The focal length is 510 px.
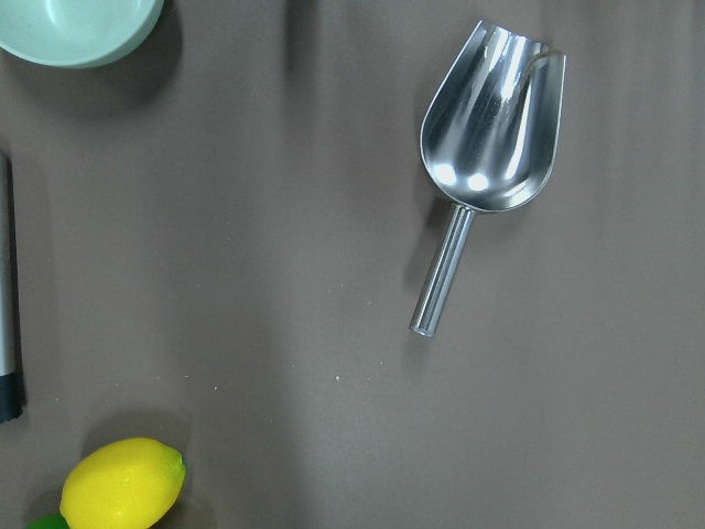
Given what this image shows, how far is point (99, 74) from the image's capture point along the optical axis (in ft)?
1.262

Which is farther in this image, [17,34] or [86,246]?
[86,246]

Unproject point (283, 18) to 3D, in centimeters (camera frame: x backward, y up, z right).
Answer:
(-38.5, 18.5, -5.3)

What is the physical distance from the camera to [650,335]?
1.354 feet

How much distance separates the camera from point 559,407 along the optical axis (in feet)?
1.363

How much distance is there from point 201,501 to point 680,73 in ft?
1.677

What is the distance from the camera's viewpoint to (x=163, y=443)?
40.8 centimetres

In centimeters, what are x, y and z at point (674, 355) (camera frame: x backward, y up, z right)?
(-41.5, -7.6, 26.2)

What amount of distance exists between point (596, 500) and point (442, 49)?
0.387m

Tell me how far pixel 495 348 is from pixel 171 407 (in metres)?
0.263

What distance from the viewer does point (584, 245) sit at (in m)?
0.405

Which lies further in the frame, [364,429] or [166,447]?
[364,429]

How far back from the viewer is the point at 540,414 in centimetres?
41.5

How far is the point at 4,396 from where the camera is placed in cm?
38.1

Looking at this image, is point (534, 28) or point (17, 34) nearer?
point (17, 34)

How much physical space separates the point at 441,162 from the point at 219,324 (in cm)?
21.0

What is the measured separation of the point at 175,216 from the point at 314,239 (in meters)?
0.109

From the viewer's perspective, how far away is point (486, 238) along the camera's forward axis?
403 millimetres

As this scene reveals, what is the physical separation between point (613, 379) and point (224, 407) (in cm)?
31.6

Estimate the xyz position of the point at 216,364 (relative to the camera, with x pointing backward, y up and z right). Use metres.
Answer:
(-0.404, -0.080, -0.109)

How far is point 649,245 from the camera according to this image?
40.7cm
